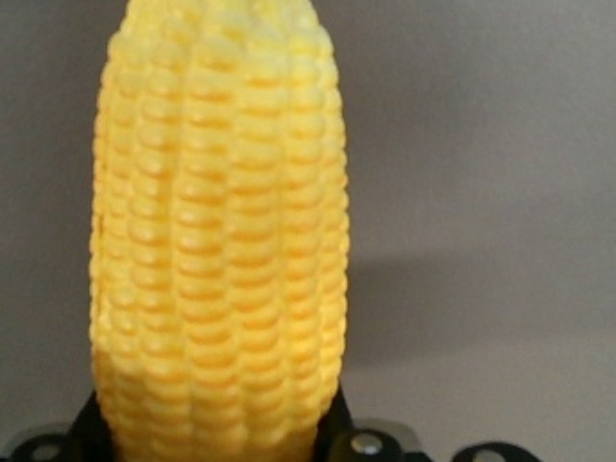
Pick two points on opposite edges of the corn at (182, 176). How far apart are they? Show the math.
True size ≈ 4.2 cm
Edges: (95, 175), (343, 180)
Size in the image = √((343 - 95)² + (180 - 175)²) = 248 px
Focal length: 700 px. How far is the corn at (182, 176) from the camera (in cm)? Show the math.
Distance from the camera = focal length × true size / size in the image = 700 × 4.2 / 248 = 11.9 cm
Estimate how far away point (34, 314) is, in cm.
16.9
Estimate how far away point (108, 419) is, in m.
0.125
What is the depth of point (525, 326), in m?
0.173
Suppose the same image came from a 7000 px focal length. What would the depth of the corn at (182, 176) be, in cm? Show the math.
Distance from the camera = focal length × true size / size in the image = 7000 × 4.2 / 248 = 118.5 cm
